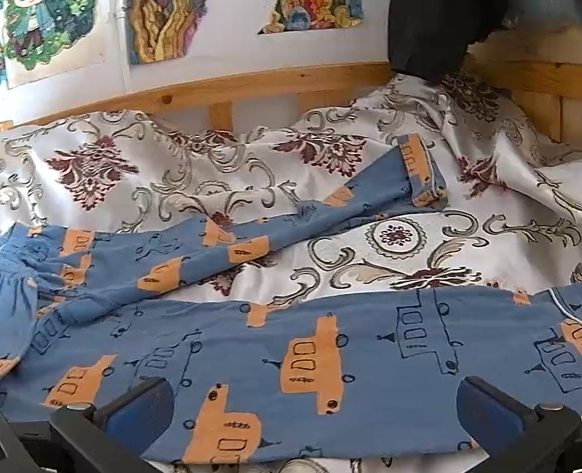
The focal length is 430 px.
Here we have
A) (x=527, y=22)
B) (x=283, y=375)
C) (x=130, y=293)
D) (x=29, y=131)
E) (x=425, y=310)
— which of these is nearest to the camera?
(x=283, y=375)

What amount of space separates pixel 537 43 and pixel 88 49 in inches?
36.29

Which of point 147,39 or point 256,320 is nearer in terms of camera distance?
point 256,320

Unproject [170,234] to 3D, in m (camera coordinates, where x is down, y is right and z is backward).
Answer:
(-0.005, -0.156, -0.555)

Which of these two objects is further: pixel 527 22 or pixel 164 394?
pixel 527 22

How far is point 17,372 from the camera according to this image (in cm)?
30.2

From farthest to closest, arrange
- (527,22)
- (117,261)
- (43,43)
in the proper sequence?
(43,43) > (527,22) > (117,261)

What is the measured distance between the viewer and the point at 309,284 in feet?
1.384

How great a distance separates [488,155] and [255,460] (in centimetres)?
50.2

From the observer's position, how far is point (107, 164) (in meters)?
0.643

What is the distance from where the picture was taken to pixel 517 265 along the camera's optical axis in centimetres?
35.7

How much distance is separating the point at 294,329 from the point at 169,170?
0.450 meters

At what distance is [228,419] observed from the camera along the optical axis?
9.81 inches

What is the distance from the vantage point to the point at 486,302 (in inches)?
12.59

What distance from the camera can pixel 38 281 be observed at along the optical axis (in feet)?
1.382

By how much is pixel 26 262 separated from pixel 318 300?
0.369 meters

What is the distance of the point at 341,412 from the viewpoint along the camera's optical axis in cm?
24.6

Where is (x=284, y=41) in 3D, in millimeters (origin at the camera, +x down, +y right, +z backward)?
(-439, -19, -920)

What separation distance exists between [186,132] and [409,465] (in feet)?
2.701

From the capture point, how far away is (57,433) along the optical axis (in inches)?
2.83

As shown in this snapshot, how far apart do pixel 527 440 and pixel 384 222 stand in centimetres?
44.3

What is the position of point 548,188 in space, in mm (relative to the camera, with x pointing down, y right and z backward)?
(-49, 237, -357)

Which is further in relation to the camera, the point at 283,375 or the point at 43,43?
the point at 43,43
